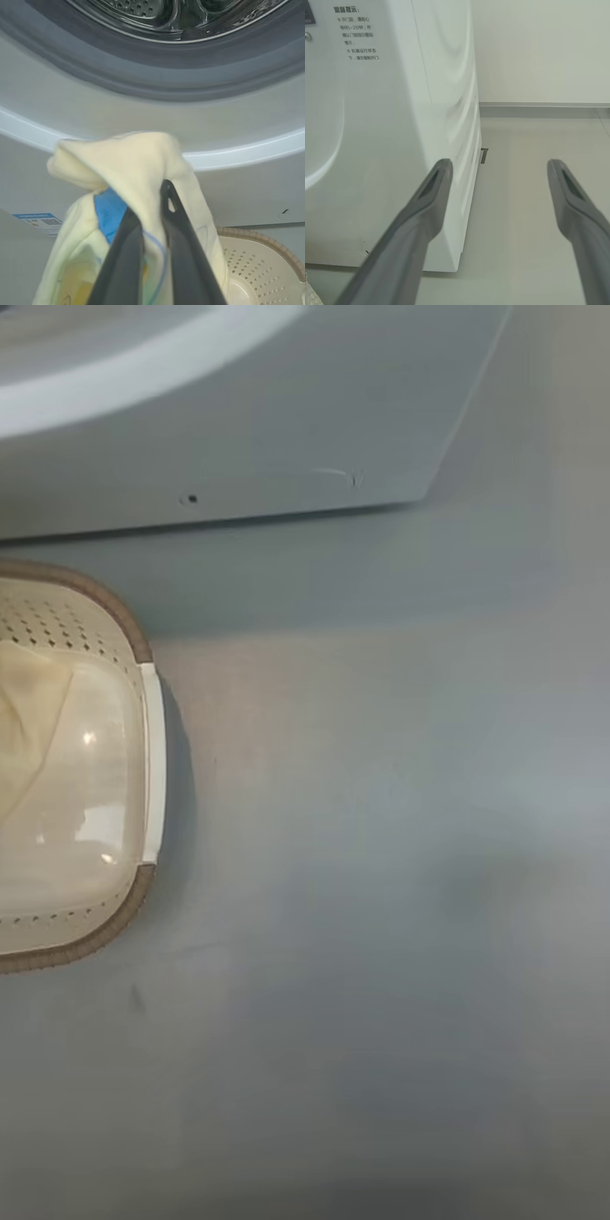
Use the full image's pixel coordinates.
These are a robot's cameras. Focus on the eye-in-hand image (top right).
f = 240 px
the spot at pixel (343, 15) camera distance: 9 inches
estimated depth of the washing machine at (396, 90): 10 inches
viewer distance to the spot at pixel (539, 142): 35 inches
